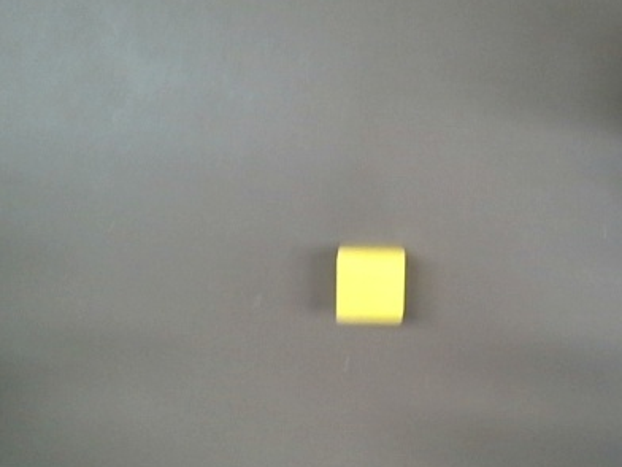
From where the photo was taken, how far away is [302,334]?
19.79 inches

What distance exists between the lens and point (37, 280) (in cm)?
52.3

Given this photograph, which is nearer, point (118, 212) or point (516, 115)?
point (516, 115)

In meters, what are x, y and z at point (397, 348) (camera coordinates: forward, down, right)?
(0.495, 0.094, 0.071)

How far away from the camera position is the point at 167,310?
0.513m

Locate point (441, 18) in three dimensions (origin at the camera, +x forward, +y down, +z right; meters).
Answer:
(0.472, -0.164, 0.101)

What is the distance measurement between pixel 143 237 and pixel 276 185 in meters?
0.116

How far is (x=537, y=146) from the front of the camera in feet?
1.545

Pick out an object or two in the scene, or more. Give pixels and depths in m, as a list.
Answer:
- block (370, 286): 0.440 m

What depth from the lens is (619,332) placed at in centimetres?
47.4

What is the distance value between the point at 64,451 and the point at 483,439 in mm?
356

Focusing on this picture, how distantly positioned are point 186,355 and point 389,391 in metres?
0.171

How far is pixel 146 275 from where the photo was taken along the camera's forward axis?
0.513 m

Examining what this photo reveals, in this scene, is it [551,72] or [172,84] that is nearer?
[551,72]

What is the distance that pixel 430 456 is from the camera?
0.499 m

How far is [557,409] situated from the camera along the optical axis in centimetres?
48.4

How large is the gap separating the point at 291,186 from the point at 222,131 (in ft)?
0.225
